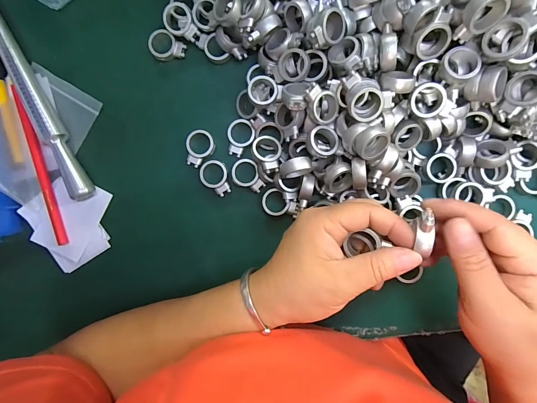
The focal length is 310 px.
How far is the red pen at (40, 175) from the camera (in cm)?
29.5
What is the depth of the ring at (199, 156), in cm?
29.1
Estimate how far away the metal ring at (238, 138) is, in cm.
28.4
